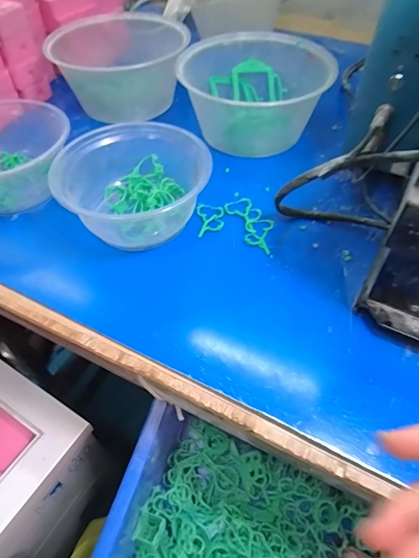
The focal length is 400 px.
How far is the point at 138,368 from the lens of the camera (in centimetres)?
29.3

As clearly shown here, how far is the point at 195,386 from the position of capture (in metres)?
0.283

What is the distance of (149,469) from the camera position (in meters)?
0.335

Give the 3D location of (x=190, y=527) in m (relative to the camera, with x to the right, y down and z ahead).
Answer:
(-0.016, 0.209, 0.335)

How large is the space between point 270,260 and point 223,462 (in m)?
0.193

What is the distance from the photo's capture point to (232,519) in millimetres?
345

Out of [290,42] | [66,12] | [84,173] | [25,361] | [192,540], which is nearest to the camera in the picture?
[192,540]

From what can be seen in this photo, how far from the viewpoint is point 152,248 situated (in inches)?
14.42

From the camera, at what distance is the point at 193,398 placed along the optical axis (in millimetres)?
279

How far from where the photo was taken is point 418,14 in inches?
11.71

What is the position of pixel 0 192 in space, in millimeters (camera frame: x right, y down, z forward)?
(-203, -84, 388)

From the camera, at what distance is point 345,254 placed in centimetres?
35.2

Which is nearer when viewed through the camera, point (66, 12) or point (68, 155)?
point (68, 155)

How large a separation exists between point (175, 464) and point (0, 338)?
81.7 centimetres

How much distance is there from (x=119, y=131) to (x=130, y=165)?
0.121 feet

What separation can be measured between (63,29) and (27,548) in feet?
1.963

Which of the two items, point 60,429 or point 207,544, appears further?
point 60,429

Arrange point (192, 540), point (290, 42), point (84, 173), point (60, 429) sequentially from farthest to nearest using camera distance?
point (290, 42)
point (60, 429)
point (84, 173)
point (192, 540)

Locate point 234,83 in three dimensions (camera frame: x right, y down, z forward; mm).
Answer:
(31, -239, 488)

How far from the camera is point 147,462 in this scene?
1.077ft

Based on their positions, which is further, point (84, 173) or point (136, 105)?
point (136, 105)

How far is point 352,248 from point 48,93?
442 millimetres

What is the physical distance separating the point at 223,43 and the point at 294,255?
28.6 cm
